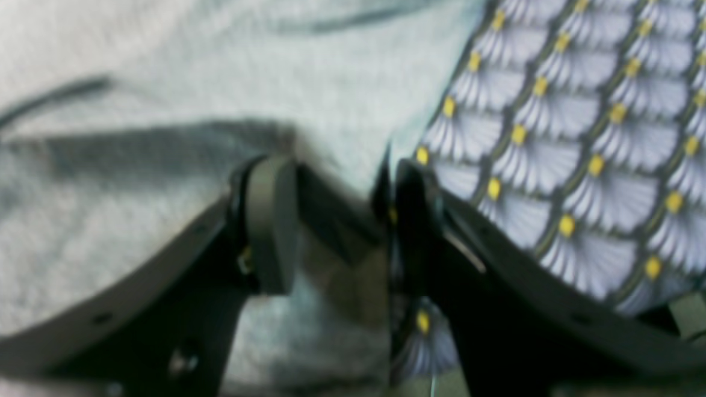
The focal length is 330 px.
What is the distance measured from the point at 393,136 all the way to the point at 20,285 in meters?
0.145

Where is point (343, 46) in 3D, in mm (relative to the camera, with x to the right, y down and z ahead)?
(-4, -64, 141)

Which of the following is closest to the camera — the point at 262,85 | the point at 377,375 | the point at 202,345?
the point at 202,345

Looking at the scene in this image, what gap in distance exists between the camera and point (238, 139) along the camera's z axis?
0.419 ft

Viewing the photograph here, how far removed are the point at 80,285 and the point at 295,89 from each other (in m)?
0.106

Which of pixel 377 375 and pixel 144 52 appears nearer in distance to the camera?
pixel 377 375

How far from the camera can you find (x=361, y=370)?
104 mm

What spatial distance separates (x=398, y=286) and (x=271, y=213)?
0.173 feet

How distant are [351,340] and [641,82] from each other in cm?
15.1

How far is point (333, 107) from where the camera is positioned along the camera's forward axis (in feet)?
0.429

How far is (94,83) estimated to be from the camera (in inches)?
5.42

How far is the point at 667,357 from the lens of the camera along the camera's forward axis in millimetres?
46

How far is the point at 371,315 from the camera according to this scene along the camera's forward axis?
108 millimetres

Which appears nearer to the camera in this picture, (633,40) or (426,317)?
(426,317)

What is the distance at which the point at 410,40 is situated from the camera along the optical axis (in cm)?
14.1

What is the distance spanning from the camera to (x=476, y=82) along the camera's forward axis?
0.136 m

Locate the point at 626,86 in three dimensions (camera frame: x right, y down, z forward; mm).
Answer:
(109, -45, 134)

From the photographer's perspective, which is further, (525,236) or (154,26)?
(154,26)

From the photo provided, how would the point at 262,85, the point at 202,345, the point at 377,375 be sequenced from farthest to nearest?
the point at 262,85 → the point at 377,375 → the point at 202,345

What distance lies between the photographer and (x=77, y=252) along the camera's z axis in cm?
11.6

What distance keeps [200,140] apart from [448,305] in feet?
0.348

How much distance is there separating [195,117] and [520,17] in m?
0.144

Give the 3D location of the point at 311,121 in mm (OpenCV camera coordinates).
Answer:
(-16, -30, 128)
